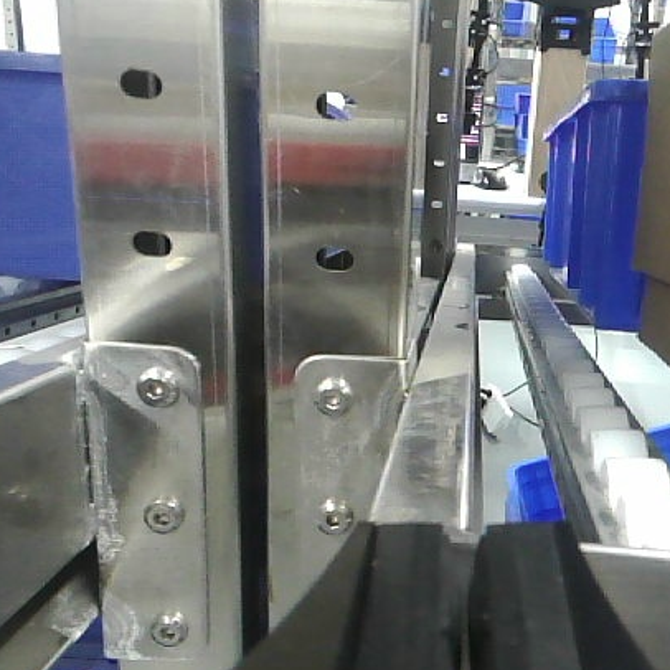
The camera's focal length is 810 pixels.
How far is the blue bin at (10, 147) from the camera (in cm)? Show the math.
Real span ~ 18.5 cm
Edges: (10, 53), (10, 274)
Apparent span = 274 - 53 = 221 px
Depth = focal length * real span / apparent span = 810 * 18.5 / 221 = 67.8 cm
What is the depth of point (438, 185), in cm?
65.8
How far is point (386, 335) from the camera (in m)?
0.28
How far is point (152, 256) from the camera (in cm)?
25.3
